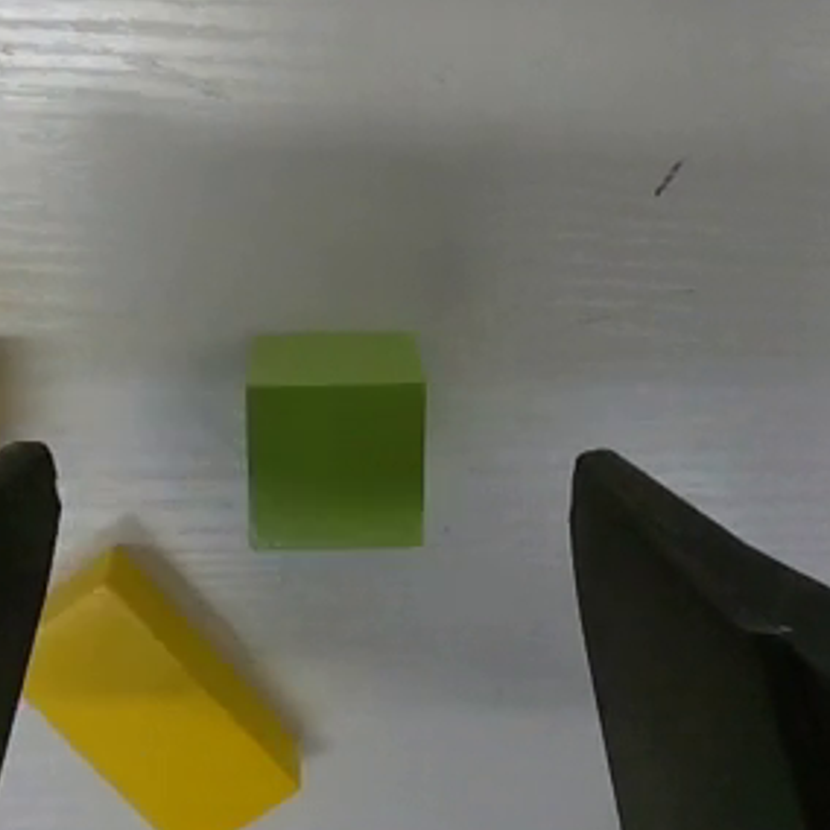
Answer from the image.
Input: Turn the image a quarter turn anticlockwise: which of the green cube @ (337, 396) or the longer yellow block @ (130, 679) is then nearer the right-hand edge?
(A) the green cube
(B) the longer yellow block
Output: B
Input: Would a person facing the camera need to reach to their right to get the longer yellow block @ (130, 679)?
(A) no
(B) yes
Output: B
Input: Once the picture is rotated 180 degrees, which would have the smaller top-origin y pixel value, the longer yellow block @ (130, 679) or the green cube @ (337, 396)?
(A) the green cube
(B) the longer yellow block
Output: B
Input: If your gaze crosses the photo side to side and lands on the green cube @ (337, 396) earlier than the longer yellow block @ (130, 679), which edge is it heading toward, left or right?
(A) right
(B) left
Output: B
